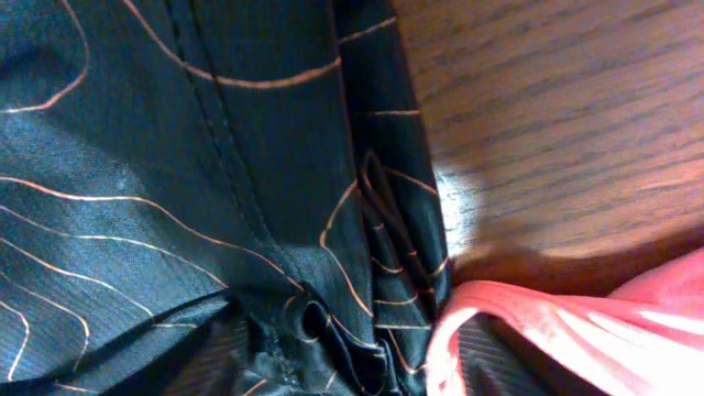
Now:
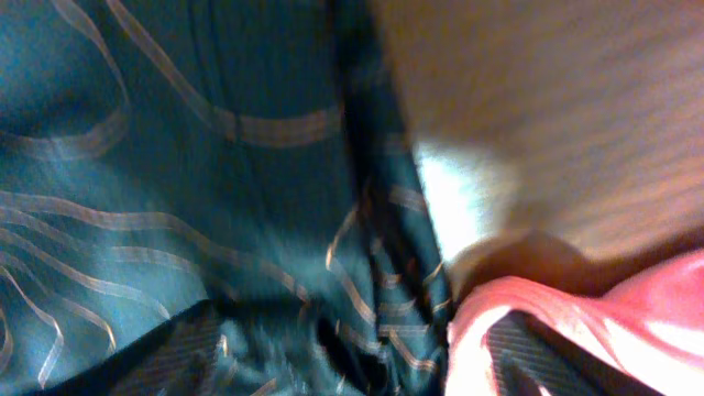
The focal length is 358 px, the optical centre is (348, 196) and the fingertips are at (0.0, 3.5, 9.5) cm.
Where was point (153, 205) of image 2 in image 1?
[125, 185]
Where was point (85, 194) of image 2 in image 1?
[46, 170]
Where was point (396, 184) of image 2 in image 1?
[404, 164]
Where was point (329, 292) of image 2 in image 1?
[321, 283]
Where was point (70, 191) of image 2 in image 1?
[30, 167]
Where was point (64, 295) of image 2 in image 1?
[30, 288]
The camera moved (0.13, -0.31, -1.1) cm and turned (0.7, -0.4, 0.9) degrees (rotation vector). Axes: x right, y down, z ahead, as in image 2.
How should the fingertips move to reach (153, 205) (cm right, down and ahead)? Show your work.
In image 1: (125, 185)
Lens distortion: small
With the camera's turn undone = (125, 185) rotated by (-0.7, 0.4, -0.9) degrees = (128, 193)
Shift in x = 128 - 153 = -25 px
Pixels from centre = 128 - 348 = -220 px
Depth = (focal length × move right - pixels from centre × move ahead) / shift = (358 × 0.13 - (-220) × (-1.1)) / (-25) = (46.54 - 242) / (-25) = -195.46 / (-25) = 7.8 cm
Right of the camera = (x - centre x) × depth / focal length = (153 - 348) × 7.8 / 358 = -4.2 cm
Down from the camera = (y - centre y) × depth / focal length = (205 - 196) × 7.8 / 358 = 0.2 cm
From the fingertips = (right, down, depth) - fingertips = (-4.2, 0.2, 7.8) - (0.0, 3.5, 9.5) = (-4.2, -3.3, -1.7) cm
Between the fingers? no
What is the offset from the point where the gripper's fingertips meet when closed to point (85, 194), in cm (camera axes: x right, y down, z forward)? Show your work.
In image 1: (46, 170)
Lens distortion: small
With the camera's turn undone = (46, 170) rotated by (-0.7, 0.4, -0.9) degrees = (50, 179)
Shift in x = 50 - 85 = -35 px
Pixels from centre = 50 - 348 = -298 px
Depth = (focal length × move right - pixels from centre × move ahead) / shift = (358 × 0.13 - (-298) × (-1.1)) / (-35) = (46.54 - 327.8) / (-35) = -281.26 / (-35) = 8.0 cm
Right of the camera = (x - centre x) × depth / focal length = (85 - 348) × 8.0 / 358 = -5.9 cm
Down from the camera = (y - centre y) × depth / focal length = (194 - 196) × 8.0 / 358 = 0.0 cm
From the fingertips = (right, down, depth) - fingertips = (-5.9, 0.0, 8.0) - (0.0, 3.5, 9.5) = (-5.9, -3.5, -1.5) cm
Between the fingers? no
